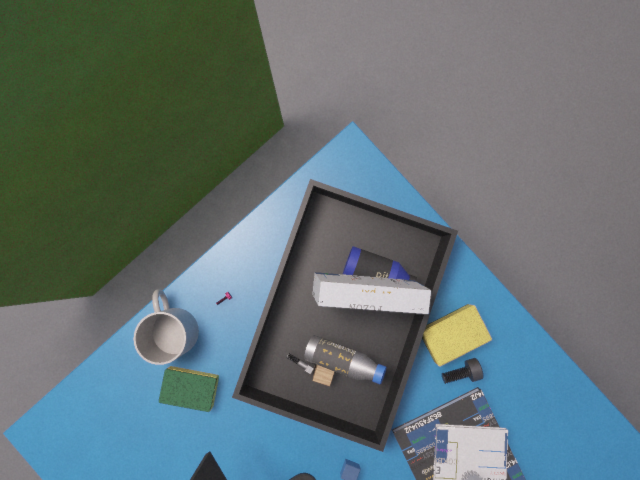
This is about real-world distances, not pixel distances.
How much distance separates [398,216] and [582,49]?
4.362 feet

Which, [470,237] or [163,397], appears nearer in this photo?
[163,397]

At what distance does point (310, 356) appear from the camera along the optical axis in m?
0.868

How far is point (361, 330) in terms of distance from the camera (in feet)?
3.028

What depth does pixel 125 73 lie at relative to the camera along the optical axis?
2.711ft

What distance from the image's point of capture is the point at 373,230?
36.72 inches

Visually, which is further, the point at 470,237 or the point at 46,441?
the point at 470,237

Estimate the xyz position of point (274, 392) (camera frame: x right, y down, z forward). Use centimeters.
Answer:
(-8.0, 26.8, 91.7)

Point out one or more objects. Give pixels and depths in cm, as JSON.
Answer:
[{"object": "sponge", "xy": [455, 334], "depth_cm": 88.9}, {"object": "bottle", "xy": [343, 360], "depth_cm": 85.0}]

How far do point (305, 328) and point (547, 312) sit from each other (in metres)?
1.123

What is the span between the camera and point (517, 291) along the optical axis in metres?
1.731

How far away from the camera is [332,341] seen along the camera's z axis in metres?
0.922

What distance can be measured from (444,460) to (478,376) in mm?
153

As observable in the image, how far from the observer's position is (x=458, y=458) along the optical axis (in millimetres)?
883

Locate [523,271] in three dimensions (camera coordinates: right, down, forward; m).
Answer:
(0.677, 0.105, 1.734)

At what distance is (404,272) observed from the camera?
886mm

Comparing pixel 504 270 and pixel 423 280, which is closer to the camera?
pixel 423 280

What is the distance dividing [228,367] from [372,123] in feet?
3.597
